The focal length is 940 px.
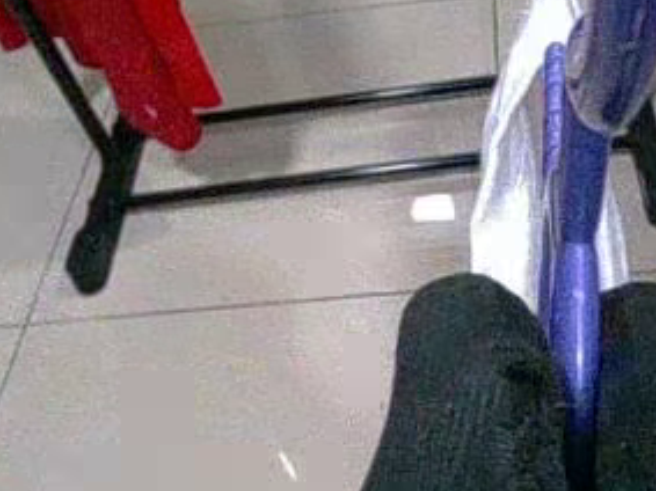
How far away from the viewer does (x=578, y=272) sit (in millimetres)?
86

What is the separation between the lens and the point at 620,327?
81mm

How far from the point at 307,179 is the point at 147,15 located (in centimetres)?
28.9

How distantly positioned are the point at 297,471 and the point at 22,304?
0.404 metres

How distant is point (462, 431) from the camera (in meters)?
0.065

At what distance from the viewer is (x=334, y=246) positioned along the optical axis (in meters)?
1.055

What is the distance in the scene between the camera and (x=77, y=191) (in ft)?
3.970

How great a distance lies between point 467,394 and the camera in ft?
0.227

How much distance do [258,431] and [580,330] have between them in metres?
0.870

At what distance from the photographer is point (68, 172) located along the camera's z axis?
4.061 ft

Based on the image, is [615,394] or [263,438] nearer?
[615,394]

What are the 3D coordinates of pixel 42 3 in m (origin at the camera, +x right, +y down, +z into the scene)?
(-0.286, -0.248, 1.020)

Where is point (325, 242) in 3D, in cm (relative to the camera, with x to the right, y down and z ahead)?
(0.0, -0.3, 106.1)

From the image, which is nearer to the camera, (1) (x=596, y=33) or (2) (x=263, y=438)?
(1) (x=596, y=33)

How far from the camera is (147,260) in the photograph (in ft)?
3.639

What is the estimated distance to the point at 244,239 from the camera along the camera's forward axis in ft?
3.588

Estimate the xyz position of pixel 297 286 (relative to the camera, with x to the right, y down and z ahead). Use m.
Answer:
(-0.030, 0.045, 1.032)

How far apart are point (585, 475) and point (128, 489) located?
90.3 centimetres

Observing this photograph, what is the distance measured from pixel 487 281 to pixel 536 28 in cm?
8.5

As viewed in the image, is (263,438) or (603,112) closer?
(603,112)

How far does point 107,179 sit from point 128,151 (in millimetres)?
61
